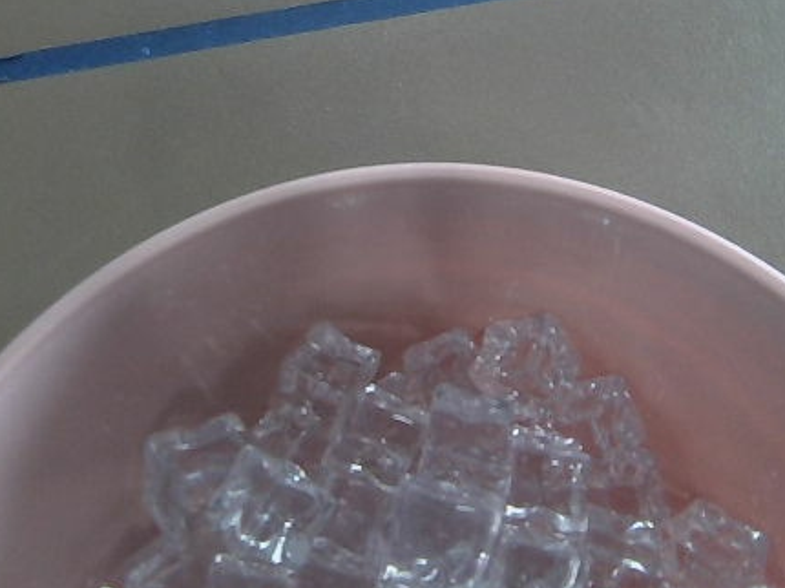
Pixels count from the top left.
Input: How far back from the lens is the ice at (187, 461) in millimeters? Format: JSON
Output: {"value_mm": 199}
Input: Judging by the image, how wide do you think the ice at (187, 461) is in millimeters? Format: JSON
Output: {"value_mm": 20}
